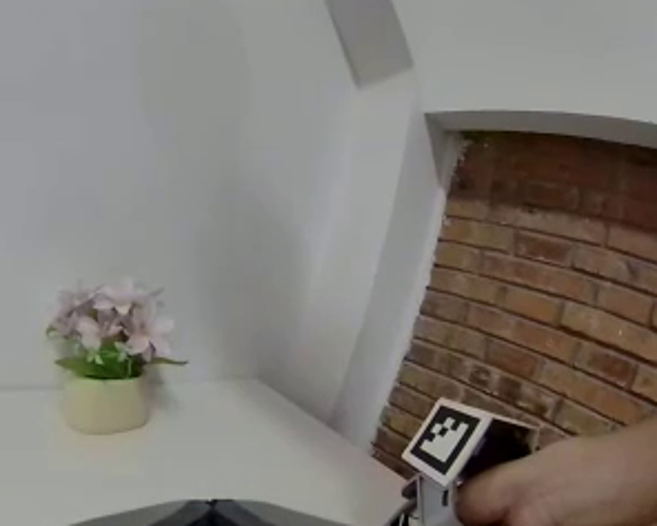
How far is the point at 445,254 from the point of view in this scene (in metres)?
0.862

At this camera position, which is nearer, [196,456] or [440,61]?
[196,456]

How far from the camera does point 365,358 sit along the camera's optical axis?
2.504 feet

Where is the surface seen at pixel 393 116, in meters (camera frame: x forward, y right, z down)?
(0.767, 0.153, -0.321)

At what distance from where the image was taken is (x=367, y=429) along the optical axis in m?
0.848

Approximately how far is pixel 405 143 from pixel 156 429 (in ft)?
2.370

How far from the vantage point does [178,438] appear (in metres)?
0.391

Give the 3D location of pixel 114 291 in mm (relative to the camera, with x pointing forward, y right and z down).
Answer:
(376, -275, 30)

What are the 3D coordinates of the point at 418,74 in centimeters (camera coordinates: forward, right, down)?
(74.5, 21.2, -41.1)

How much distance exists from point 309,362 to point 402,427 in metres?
0.299

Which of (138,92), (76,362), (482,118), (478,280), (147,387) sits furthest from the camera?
(478,280)

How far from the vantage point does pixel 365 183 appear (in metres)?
0.784

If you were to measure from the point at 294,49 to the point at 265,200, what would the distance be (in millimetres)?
326

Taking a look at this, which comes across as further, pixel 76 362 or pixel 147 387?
pixel 147 387

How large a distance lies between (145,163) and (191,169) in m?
0.083

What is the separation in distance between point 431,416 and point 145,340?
316 mm

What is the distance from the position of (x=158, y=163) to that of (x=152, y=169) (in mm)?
16

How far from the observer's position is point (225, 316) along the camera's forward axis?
62.7cm

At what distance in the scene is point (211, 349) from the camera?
2.016 ft

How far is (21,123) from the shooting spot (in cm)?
31.9

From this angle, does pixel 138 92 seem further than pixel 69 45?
Yes

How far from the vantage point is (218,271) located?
0.603m

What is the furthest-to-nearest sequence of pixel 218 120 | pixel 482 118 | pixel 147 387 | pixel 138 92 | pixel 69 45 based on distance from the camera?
1. pixel 482 118
2. pixel 218 120
3. pixel 147 387
4. pixel 138 92
5. pixel 69 45
